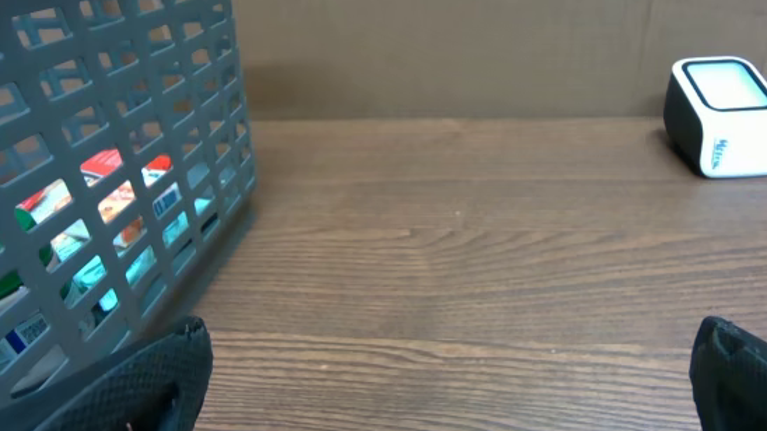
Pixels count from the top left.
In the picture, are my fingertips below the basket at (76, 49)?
yes
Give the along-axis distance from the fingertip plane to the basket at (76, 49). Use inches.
approximately 6.0 in
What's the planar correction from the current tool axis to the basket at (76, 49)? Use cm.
left by 17.8 cm, then up by 3.4 cm
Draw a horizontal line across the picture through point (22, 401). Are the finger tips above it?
yes
